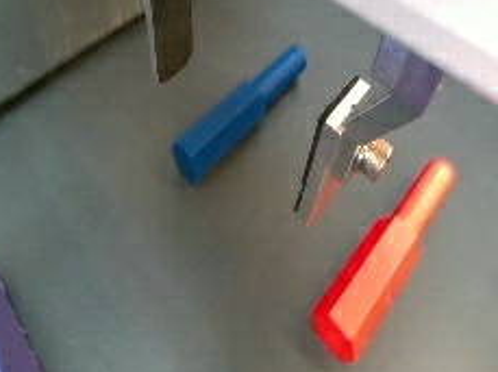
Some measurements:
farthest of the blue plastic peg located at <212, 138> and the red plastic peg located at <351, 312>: The blue plastic peg.
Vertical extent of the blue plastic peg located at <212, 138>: 2.0 cm.
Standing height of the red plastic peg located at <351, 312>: 2.0 cm.
